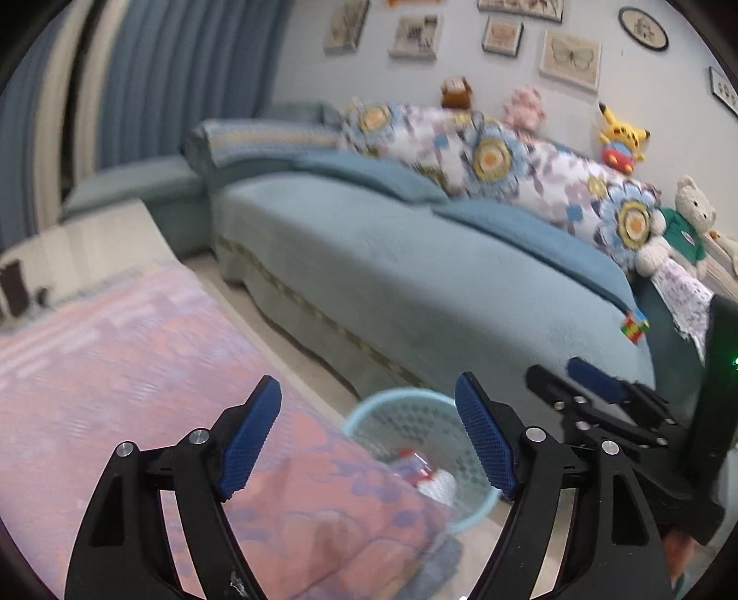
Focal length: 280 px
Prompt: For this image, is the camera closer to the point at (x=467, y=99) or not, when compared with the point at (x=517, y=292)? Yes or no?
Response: no

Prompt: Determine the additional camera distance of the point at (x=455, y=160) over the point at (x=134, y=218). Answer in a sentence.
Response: Relative to the point at (x=134, y=218), the point at (x=455, y=160) is further back by 12.9 inches.

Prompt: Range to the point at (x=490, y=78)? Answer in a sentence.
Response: The depth of the point at (x=490, y=78) is 36.3 inches.

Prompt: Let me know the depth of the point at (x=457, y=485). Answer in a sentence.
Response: Along the camera's viewing axis, the point at (x=457, y=485) is 17.5 inches out.

